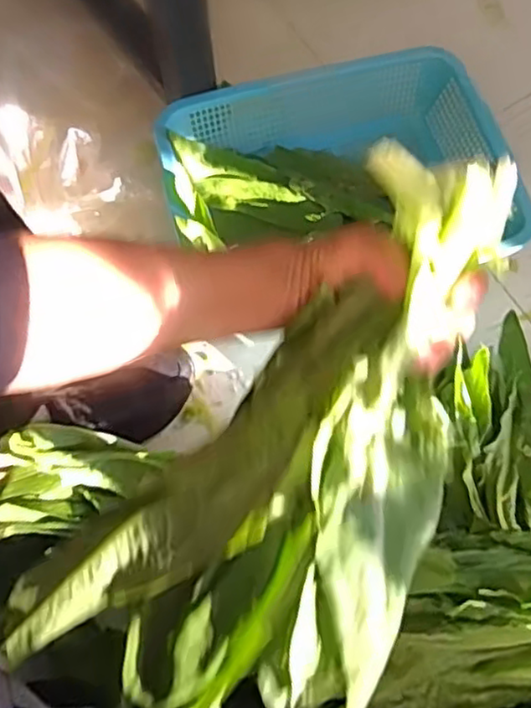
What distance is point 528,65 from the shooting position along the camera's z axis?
3.000 ft

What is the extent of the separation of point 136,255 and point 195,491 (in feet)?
0.46

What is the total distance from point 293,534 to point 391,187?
0.19m

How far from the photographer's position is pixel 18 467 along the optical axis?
673mm

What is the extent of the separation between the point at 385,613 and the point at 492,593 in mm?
207

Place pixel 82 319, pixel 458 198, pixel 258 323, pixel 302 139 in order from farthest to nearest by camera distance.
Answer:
pixel 302 139 → pixel 258 323 → pixel 82 319 → pixel 458 198

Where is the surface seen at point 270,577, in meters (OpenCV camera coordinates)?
(0.005, 0.119, 0.398)

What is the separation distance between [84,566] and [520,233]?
1.857 feet

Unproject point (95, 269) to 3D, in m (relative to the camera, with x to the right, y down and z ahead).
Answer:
(-0.090, -0.049, 0.362)

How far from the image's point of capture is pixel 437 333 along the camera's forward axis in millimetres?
345

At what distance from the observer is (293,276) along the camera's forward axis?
1.329ft

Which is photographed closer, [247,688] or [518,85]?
[247,688]

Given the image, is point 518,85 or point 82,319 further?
point 518,85

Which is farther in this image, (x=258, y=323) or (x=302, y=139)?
(x=302, y=139)

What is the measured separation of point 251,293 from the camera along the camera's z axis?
1.315 ft

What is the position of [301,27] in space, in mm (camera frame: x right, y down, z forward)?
(57, -515, 950)

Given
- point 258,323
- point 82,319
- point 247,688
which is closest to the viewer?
point 82,319

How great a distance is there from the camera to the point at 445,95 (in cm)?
79.2

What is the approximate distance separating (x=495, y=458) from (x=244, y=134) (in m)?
0.51

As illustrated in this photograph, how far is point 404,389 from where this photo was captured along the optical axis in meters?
0.35

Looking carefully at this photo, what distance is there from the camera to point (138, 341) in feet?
1.25

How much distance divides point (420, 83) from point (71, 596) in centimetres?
68.2

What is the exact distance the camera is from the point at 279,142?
858 millimetres
